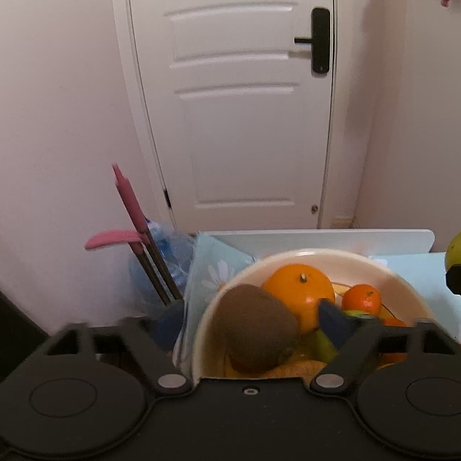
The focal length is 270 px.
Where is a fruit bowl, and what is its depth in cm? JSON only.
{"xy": [347, 269], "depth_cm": 24.7}
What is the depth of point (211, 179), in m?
1.209
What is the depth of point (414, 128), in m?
0.670
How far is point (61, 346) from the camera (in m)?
0.074
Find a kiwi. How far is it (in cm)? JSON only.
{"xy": [259, 329], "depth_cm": 16.0}
